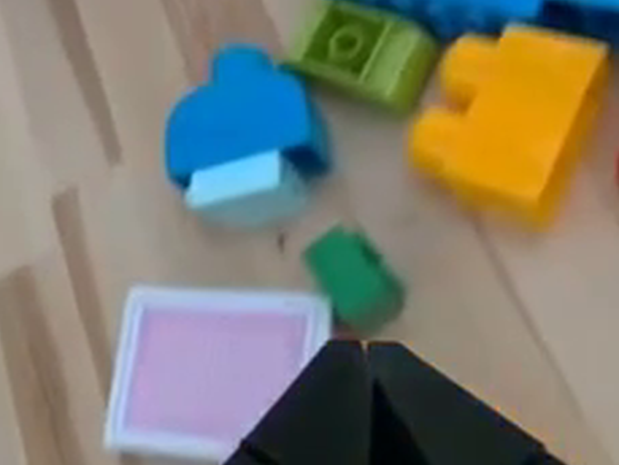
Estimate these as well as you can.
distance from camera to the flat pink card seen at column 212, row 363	0.34 m.
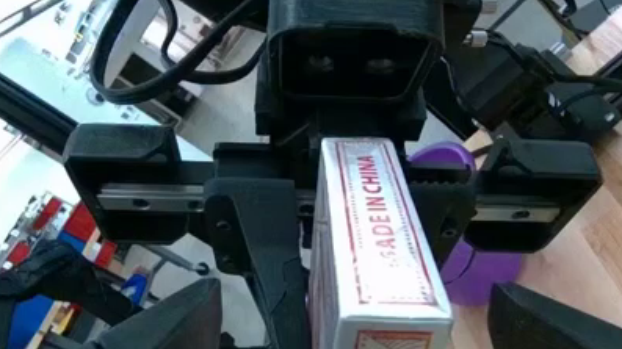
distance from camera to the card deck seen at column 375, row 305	0.08 m.
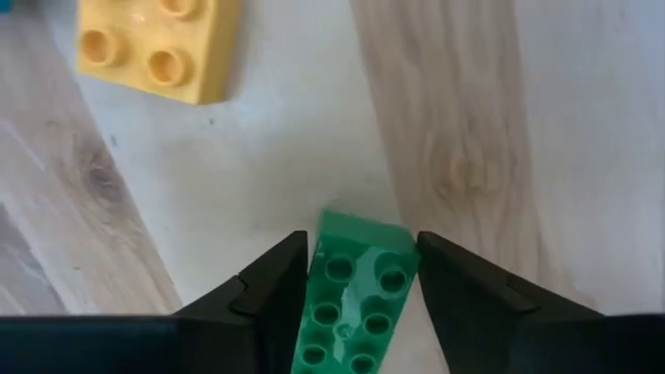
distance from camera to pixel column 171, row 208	0.12 m.
